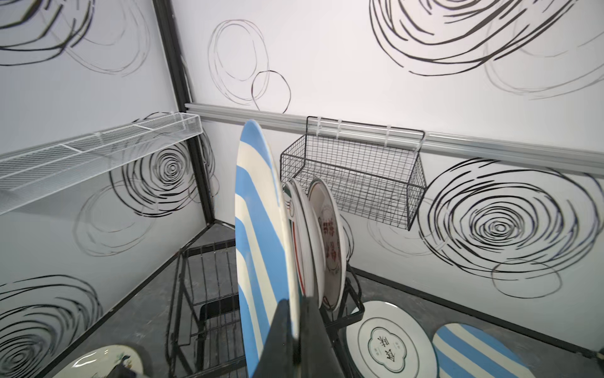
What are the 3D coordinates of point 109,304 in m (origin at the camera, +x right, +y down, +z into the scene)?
(-0.527, 0.306, 0.595)

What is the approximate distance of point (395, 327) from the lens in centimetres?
52.6

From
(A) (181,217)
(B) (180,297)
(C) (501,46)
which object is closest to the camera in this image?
(B) (180,297)

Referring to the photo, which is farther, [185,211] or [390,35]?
[185,211]

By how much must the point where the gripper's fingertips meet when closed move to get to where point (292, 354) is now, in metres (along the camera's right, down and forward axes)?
(-0.002, -0.003, -0.030)

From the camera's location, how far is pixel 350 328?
0.514 metres

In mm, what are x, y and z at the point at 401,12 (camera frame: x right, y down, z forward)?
(198, -307, 394)

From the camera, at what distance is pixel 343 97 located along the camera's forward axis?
19.70 inches

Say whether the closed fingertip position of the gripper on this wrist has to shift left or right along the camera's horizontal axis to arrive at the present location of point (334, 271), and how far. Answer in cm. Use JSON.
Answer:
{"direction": "right", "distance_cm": 5.1}

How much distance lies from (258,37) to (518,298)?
0.896 metres

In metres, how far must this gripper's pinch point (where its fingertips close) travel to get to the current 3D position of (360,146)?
0.467

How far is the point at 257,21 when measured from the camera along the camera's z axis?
1.655 ft

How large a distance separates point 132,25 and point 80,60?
0.485 ft

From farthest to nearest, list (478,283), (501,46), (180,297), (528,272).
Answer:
(478,283) > (528,272) > (501,46) > (180,297)

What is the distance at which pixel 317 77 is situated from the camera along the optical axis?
50.6cm

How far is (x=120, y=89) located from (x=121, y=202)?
10.63 inches

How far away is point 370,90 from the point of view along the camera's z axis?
47.1 centimetres

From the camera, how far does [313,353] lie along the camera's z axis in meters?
0.064

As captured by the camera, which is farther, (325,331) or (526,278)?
(526,278)

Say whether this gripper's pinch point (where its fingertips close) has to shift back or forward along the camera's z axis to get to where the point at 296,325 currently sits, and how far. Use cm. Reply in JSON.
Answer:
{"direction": "back", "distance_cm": 1.8}

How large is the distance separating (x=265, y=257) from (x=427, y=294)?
684mm

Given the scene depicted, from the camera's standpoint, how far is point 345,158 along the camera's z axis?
54.1cm

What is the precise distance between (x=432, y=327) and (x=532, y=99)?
0.509 metres

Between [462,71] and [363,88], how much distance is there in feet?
0.591

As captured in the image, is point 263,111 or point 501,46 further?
point 263,111

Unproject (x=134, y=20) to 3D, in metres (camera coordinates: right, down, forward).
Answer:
(-0.393, -0.380, 0.513)

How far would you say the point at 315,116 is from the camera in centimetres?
54.9
